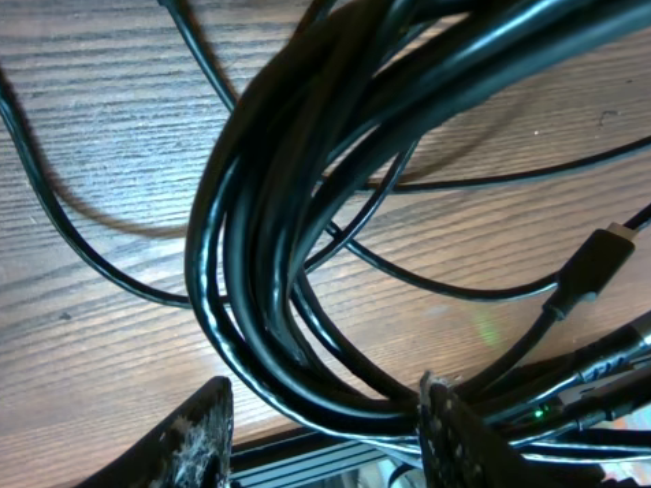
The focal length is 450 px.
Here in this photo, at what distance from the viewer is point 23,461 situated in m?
0.258

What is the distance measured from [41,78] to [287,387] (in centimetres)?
11.2

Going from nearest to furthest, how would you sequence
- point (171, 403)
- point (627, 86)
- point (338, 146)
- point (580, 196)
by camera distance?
1. point (338, 146)
2. point (627, 86)
3. point (580, 196)
4. point (171, 403)

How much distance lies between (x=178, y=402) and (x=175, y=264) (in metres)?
0.112

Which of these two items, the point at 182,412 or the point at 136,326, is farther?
the point at 136,326

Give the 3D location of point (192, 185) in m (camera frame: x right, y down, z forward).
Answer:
(-0.049, -0.022, 0.164)

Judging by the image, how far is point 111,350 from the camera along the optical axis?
214mm

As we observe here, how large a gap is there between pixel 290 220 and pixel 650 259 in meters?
0.319

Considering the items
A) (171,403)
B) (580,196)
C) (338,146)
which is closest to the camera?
(338,146)

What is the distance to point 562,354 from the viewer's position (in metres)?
0.367

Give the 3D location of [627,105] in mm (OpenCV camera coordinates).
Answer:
(134, -62, 194)

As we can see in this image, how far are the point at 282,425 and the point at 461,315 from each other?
148mm

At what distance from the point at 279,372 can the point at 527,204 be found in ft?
0.585

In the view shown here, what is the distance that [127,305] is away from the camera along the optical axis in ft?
0.645

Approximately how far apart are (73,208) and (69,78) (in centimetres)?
4.8

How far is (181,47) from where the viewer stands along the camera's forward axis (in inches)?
5.17

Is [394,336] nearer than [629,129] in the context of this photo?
No

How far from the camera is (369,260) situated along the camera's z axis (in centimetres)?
21.4

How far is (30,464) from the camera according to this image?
262 millimetres

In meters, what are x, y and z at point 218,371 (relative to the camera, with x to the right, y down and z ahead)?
(-0.060, 0.071, 0.249)

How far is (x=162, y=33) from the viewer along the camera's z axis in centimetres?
12.8

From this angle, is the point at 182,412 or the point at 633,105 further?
the point at 633,105

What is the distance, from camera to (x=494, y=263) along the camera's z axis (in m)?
0.250
